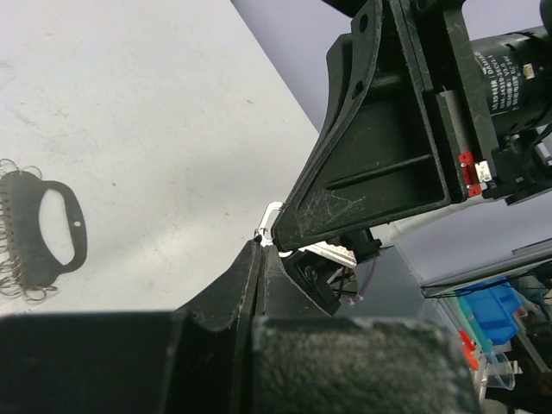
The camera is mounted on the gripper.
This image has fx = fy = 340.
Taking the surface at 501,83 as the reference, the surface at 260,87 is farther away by 0.665 meters.
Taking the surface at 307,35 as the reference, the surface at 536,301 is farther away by 0.531 meters.
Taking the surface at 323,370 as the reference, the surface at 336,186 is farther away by 0.126 meters.
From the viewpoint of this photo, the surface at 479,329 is 1.001 meters away.
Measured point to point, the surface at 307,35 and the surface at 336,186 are 0.847 meters apart.
